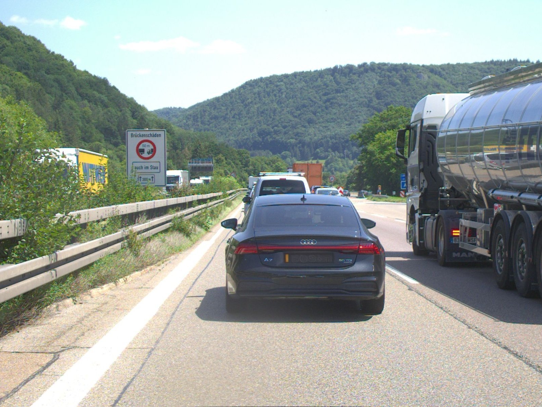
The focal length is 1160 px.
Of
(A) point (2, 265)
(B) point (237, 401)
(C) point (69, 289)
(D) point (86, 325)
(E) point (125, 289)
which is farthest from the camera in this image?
(E) point (125, 289)

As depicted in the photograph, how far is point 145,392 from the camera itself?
8.71 meters

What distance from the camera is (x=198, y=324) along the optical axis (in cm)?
1301

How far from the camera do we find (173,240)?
26.0 m

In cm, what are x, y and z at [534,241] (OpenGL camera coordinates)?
(362, -52, -1598)

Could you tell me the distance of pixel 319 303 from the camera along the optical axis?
12415mm

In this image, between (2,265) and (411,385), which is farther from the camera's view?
(2,265)

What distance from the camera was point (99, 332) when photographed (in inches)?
477

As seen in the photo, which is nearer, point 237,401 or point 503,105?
point 237,401

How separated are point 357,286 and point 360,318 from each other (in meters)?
1.27

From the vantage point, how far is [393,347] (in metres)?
11.1

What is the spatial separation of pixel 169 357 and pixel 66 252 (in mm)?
3585

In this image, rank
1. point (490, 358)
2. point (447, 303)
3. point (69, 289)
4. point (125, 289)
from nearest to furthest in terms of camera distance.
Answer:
point (490, 358), point (69, 289), point (447, 303), point (125, 289)

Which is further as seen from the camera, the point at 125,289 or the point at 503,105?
the point at 503,105

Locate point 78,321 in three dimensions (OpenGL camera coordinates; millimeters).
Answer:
(-2190, -1327, -13182)

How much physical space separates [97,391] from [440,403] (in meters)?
2.57

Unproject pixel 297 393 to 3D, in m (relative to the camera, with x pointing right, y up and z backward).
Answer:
(0.19, -1.41, -8.64)

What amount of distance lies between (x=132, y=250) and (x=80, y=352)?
889cm

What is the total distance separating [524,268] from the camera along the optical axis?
16374mm

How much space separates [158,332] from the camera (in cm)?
1232

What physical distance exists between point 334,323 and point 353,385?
4.13 metres

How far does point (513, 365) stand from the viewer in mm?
10037

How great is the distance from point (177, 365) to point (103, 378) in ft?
2.99
